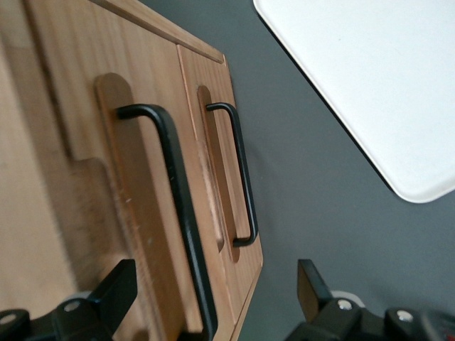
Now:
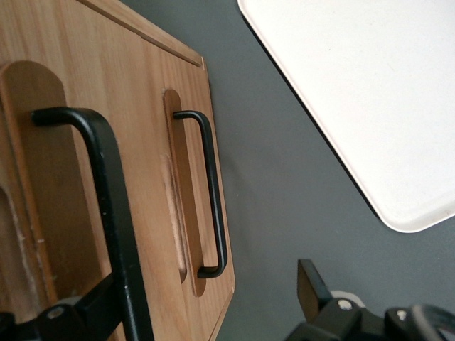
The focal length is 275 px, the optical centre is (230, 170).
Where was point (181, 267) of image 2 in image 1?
[219, 238]
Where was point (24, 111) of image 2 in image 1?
[112, 108]
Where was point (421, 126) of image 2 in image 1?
[430, 104]
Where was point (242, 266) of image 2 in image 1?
[269, 242]
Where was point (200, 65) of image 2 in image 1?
[222, 62]
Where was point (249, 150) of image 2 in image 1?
[269, 136]
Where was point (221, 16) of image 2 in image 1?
[238, 16]
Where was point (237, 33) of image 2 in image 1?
[253, 30]
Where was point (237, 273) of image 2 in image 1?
[264, 250]
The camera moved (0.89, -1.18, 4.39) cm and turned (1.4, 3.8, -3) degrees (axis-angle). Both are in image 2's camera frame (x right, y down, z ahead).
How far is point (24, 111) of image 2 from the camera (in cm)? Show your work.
In image 1: (112, 108)
Lens distortion: small
Without the rotation = (112, 108) rotated by (-1.4, -3.8, 3) degrees = (94, 106)
Shift in x = 94 − 24 = 70 px
Pixels from centre = 94 − 230 = -136 px
Depth = (focal length × move right − pixels from centre × move ahead) / shift = (275 × 0.89 − (-136) × 4.39) / 70 = (244.75 − (-597.04)) / 70 = 841.79 / 70 = 12.0 cm
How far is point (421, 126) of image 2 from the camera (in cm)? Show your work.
In image 1: (430, 104)
Lens distortion: small
Without the rotation = (430, 104) rotated by (-1.4, -3.8, 3) degrees = (405, 123)
Shift in x = 405 − 421 = -16 px
Pixels from centre = 405 − 230 = 175 px
Depth = (focal length × move right − pixels from centre × move ahead) / shift = (275 × 0.89 − 175 × 4.39) / (-16) = (244.75 − 768.25) / (-16) = -523.5 / (-16) = 32.7 cm
